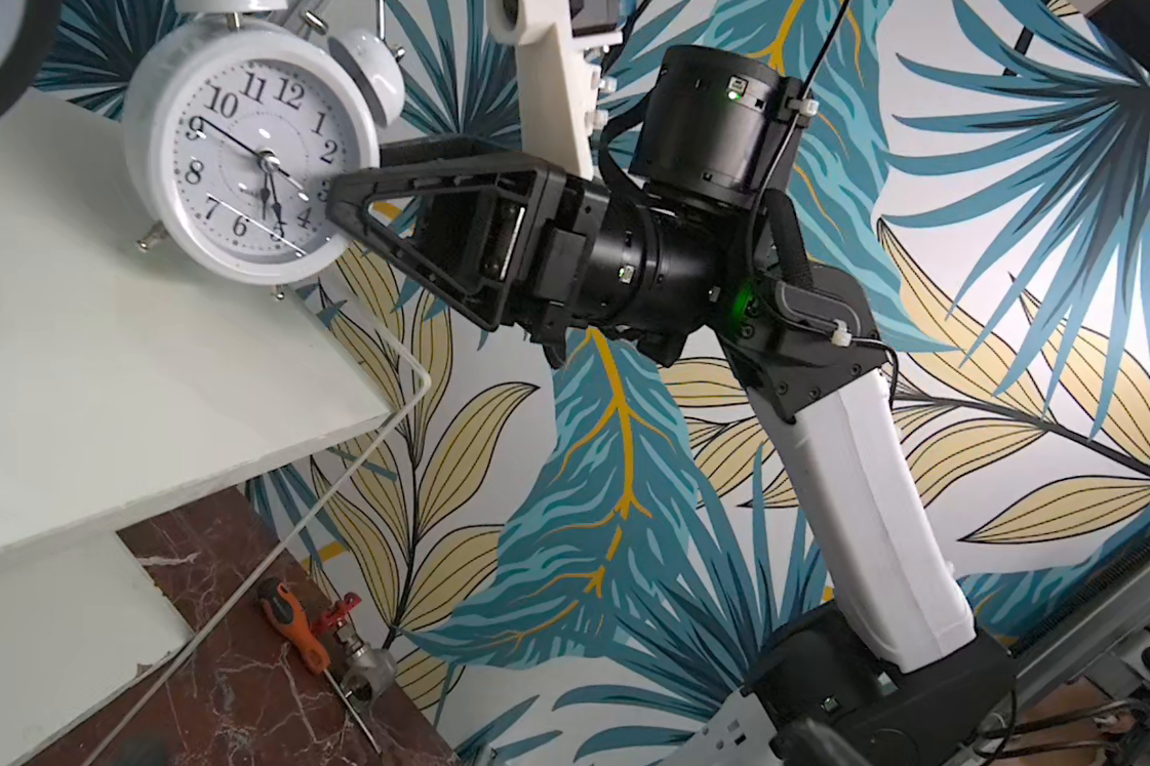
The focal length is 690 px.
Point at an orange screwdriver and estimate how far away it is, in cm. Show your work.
Position in the image: (282, 608)
Endpoints: (265, 583), (378, 753)
Apparent span = √((378 - 265)² + (753 - 583)²) = 204 px
Actual span ≈ 19.3 cm
Distance from the camera = focal length × actual span / apparent span = 690 × 19.3 / 204 = 65.3 cm
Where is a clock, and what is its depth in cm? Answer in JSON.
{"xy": [254, 112], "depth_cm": 24.2}
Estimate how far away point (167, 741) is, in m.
0.52
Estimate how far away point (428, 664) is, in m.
0.83
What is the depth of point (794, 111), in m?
0.32
